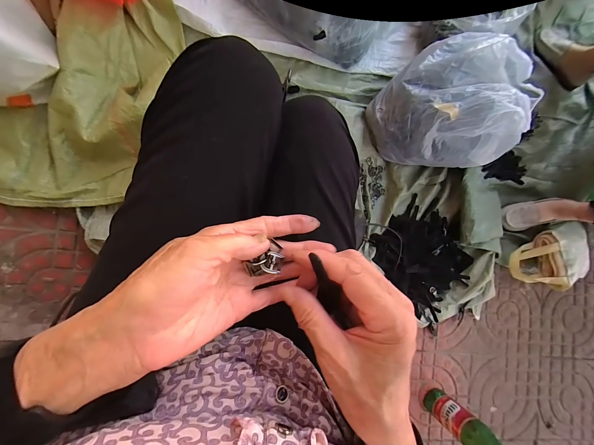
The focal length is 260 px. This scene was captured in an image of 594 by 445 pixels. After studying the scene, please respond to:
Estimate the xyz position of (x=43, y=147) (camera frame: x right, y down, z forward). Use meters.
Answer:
(-0.530, -0.156, 0.548)

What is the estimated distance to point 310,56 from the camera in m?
0.652

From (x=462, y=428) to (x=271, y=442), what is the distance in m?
0.712

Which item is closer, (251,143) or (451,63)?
(251,143)

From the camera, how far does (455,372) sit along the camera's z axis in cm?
75.9

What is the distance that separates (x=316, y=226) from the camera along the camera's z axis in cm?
23.1

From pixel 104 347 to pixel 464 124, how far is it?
2.152 ft

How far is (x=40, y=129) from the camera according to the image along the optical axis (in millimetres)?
545

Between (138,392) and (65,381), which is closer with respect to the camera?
(65,381)

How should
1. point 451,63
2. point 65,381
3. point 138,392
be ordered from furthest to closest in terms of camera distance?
point 451,63
point 138,392
point 65,381

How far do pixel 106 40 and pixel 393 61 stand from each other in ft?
2.203

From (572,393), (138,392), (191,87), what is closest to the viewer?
(138,392)

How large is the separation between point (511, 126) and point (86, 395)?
2.384ft

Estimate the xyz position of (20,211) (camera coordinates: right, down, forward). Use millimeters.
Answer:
(-585, -23, 555)

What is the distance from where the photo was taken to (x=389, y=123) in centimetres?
61.9

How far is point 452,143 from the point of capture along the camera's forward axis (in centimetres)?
58.6

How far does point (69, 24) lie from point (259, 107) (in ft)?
1.895

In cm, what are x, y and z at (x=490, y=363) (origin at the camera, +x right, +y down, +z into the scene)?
(57.5, 41.7, 77.8)

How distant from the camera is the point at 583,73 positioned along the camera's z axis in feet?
2.404

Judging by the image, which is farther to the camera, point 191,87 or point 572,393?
point 572,393

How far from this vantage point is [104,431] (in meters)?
0.161

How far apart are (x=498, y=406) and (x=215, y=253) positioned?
3.369ft

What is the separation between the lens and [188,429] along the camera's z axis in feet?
0.542
